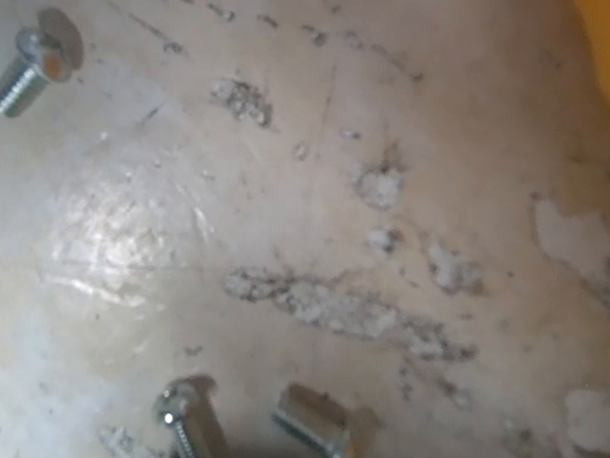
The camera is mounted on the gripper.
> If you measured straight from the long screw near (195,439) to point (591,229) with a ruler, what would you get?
From the long screw near (195,439) to point (591,229) it is 6.7 centimeters.
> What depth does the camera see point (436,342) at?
In camera coordinates, point (436,342) has a depth of 9.6 centimeters.
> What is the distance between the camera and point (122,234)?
Seen from the camera, point (122,234) lies at a depth of 8.8 centimeters.
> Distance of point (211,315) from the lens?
The image puts point (211,315) at a depth of 9.2 centimeters.
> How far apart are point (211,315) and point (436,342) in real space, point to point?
As the crow flies, point (211,315) to point (436,342) is 3.5 centimeters.
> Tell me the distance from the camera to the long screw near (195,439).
The z-distance from the camera to the long screw near (195,439) is 9.5 centimeters.
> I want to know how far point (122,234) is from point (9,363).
The estimated distance from point (9,363) to point (122,234) is 3.0 centimeters.
